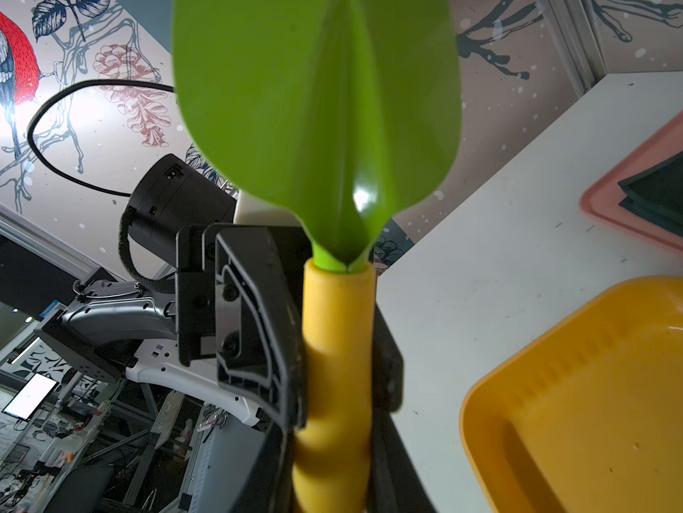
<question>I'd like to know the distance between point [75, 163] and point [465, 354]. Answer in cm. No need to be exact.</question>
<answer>78</answer>
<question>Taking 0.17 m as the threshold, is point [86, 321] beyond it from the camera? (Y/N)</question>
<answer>Y</answer>
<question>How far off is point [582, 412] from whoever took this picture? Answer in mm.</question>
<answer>296</answer>
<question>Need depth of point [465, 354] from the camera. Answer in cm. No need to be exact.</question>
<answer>42</answer>
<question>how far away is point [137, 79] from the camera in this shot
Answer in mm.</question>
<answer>505</answer>
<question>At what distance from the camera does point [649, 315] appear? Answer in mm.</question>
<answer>285</answer>
